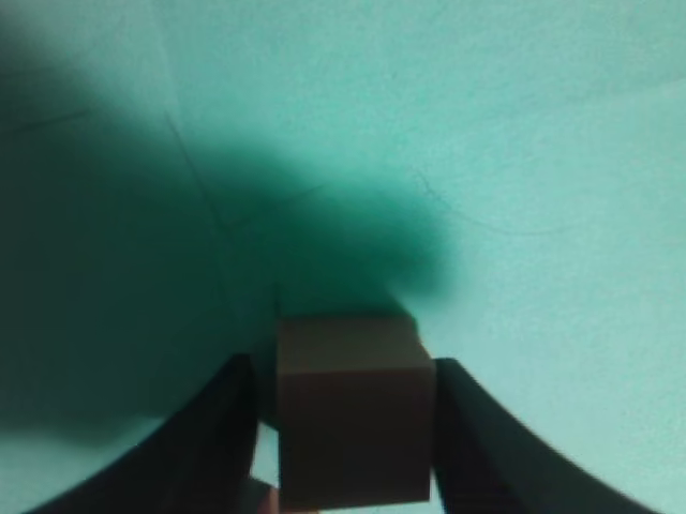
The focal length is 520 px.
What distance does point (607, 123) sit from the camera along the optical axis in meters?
0.129

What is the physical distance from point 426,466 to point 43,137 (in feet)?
0.340

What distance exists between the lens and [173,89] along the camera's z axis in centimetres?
11.4

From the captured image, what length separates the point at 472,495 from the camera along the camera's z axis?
0.288 ft

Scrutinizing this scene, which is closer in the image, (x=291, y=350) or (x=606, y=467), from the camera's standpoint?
(x=291, y=350)

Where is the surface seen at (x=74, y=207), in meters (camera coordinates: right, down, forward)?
(-0.059, -0.007, 0.116)

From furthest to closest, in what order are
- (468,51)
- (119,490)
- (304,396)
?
(468,51) → (304,396) → (119,490)

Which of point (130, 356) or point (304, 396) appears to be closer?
point (304, 396)

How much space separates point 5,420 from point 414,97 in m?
0.120

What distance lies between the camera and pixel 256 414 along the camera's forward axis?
116mm

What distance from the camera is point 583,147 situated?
0.423 ft

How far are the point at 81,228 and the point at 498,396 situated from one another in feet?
0.359

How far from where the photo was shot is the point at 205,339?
0.410 ft

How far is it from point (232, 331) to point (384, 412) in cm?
4.4

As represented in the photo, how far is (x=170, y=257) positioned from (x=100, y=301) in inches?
0.73

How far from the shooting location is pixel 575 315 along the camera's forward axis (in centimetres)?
13.6

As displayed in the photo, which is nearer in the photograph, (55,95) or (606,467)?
(55,95)

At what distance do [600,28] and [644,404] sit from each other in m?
0.099

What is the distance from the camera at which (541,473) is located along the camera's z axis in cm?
7.4

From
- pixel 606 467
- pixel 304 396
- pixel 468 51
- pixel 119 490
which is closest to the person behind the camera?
pixel 119 490

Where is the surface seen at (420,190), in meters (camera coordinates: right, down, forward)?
(0.018, -0.011, 0.124)

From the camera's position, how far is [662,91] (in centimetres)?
12.8

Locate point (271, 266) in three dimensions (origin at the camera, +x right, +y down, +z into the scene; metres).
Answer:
(-0.017, 0.007, 0.123)
